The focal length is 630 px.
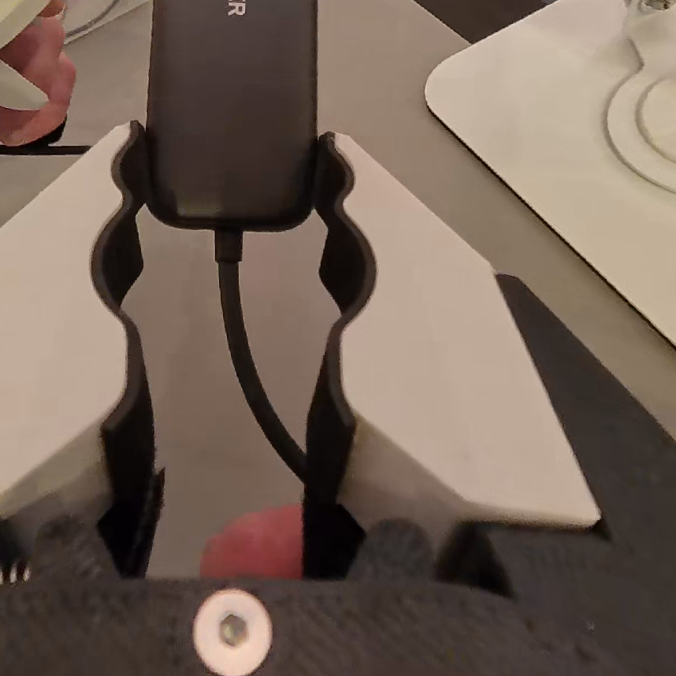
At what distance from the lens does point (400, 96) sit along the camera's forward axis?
33.2 centimetres

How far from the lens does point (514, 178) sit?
29.3 cm

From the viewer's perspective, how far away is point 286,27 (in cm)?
13.6

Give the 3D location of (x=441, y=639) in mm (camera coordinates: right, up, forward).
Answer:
(7, -22, 58)

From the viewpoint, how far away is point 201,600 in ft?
0.19

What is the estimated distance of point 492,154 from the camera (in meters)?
0.30

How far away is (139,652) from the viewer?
53 mm

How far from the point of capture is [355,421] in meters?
0.08

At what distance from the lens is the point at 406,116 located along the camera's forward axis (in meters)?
0.33

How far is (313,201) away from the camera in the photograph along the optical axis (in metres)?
0.14
